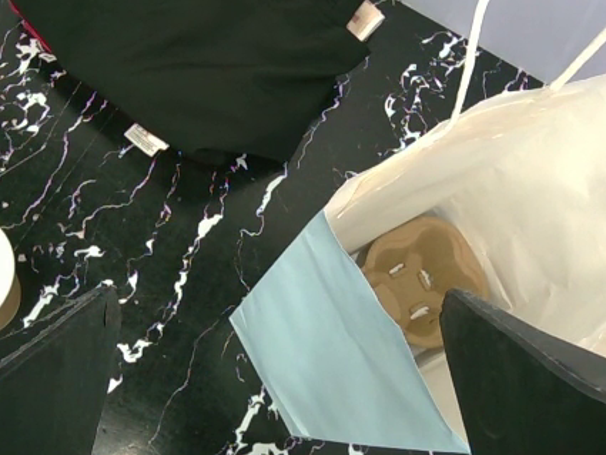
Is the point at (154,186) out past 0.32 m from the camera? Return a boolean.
True
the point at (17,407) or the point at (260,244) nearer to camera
point at (17,407)
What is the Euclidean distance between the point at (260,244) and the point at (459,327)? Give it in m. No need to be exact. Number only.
0.38
